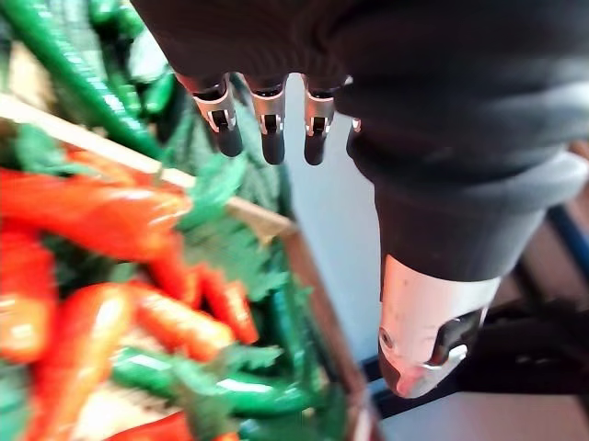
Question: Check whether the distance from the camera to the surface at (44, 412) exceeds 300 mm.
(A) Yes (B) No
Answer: B

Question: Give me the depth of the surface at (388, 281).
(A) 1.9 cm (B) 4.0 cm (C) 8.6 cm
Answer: C

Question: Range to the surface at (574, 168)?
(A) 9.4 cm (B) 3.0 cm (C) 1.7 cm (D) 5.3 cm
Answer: D

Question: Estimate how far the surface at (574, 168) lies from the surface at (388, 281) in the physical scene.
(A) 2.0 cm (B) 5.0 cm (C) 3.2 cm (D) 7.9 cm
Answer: B

